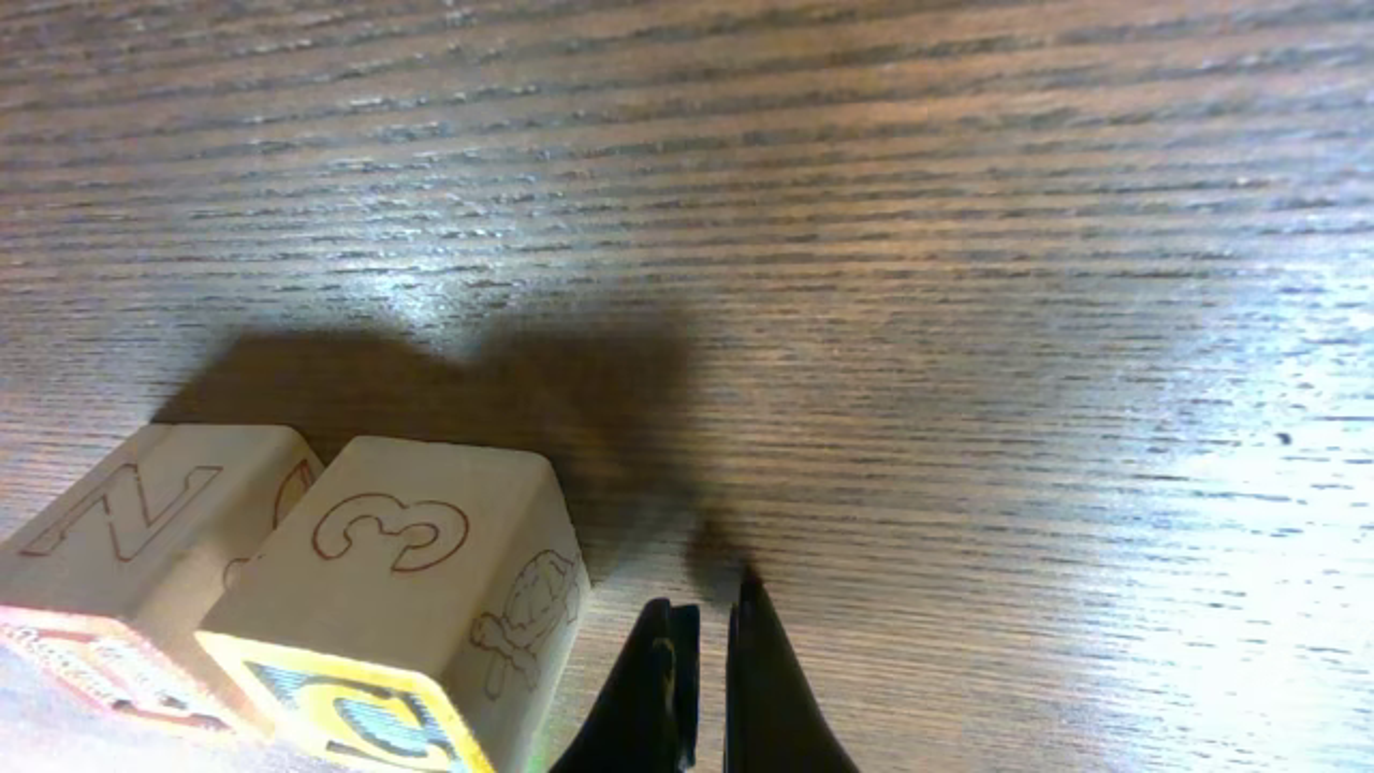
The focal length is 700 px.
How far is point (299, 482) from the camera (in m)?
0.095
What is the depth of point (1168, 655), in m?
0.084
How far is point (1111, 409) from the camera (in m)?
0.064
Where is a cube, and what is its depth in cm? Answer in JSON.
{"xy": [121, 565], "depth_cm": 7.9}
